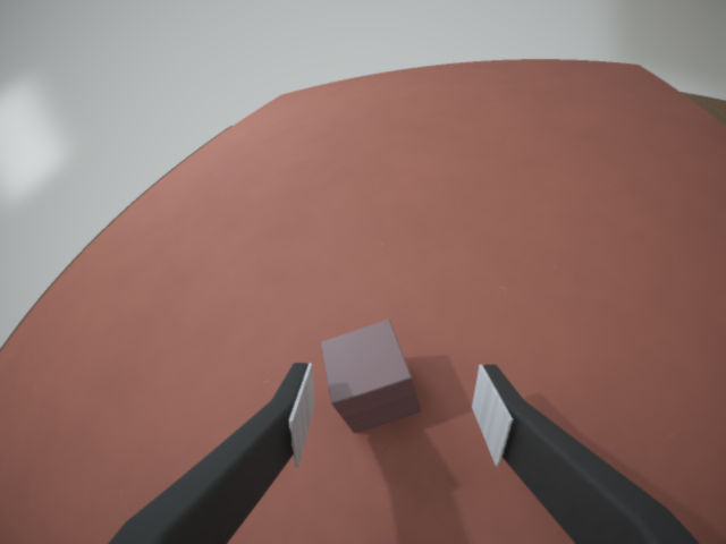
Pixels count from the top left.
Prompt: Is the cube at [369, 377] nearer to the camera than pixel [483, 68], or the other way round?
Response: cube at [369, 377]

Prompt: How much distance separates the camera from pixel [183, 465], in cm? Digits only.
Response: 14.8

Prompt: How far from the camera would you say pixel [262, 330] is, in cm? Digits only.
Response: 20.9

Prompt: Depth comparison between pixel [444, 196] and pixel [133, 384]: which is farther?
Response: pixel [444, 196]

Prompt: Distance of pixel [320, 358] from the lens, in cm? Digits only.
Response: 18.2

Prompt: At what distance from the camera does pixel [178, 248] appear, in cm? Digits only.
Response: 32.8

